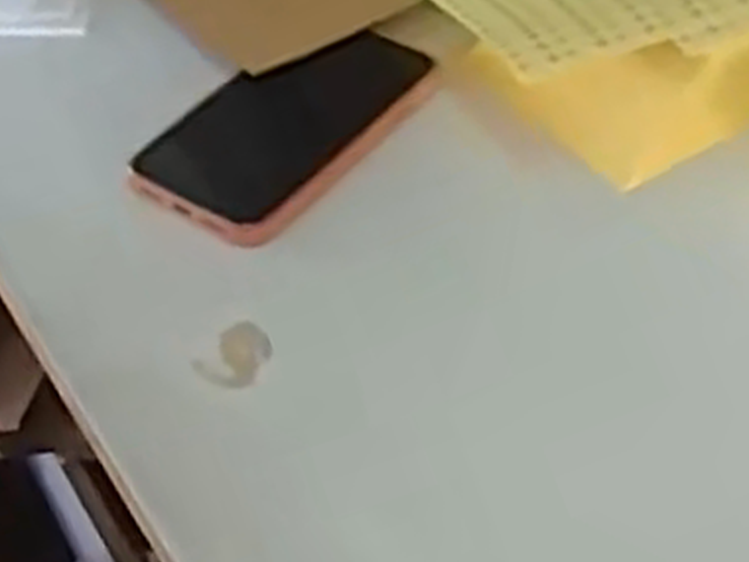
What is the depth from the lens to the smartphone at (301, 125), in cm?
65.1
